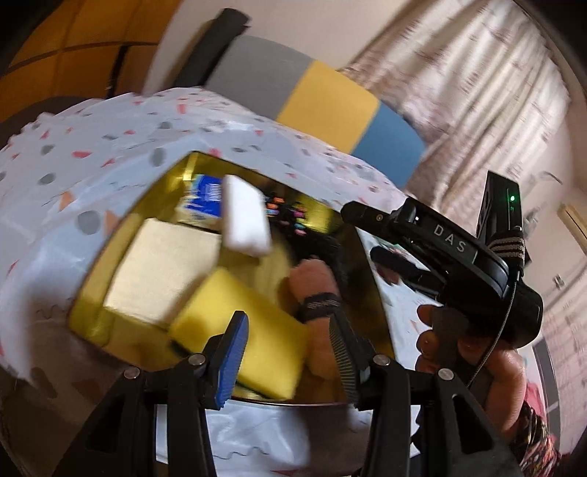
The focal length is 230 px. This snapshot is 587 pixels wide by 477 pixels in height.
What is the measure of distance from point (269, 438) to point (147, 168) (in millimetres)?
361

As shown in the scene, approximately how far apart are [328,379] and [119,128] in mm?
533

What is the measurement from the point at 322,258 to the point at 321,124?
2.817 feet

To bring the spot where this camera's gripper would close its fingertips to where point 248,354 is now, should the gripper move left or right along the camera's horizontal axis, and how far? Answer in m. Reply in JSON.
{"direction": "left", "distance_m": 0.028}

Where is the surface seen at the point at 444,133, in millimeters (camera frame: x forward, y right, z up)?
(915, 892, 701)

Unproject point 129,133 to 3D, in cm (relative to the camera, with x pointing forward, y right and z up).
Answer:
(29.9, -29.9, 23.1)

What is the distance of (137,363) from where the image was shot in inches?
5.01

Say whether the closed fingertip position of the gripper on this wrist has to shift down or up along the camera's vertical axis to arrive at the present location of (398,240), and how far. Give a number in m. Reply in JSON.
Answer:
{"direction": "up", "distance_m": 0.045}

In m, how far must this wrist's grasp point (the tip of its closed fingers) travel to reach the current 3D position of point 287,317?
0.06

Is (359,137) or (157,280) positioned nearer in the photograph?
(157,280)

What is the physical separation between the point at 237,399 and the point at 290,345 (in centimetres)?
6.8

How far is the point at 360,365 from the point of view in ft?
0.24

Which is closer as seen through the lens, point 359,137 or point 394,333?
point 394,333

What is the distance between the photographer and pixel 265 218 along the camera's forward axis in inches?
10.79

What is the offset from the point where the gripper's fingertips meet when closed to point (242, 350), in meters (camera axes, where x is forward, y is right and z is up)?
(-0.031, -0.022, -0.010)

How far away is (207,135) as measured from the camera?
16.08 inches

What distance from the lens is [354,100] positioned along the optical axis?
836 mm

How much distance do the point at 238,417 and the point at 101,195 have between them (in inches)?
11.18

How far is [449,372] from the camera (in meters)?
0.06

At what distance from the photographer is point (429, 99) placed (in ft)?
2.73

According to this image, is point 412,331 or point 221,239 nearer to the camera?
point 221,239

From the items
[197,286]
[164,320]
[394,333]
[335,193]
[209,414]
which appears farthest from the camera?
[335,193]

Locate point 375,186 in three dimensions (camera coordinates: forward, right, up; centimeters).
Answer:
(77.2, 32.5, 26.1)

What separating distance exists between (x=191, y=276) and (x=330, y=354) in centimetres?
14.2

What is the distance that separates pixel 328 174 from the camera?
697mm

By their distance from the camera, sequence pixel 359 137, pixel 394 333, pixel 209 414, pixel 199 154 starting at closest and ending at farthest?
1. pixel 209 414
2. pixel 199 154
3. pixel 394 333
4. pixel 359 137

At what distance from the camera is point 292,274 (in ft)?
0.80
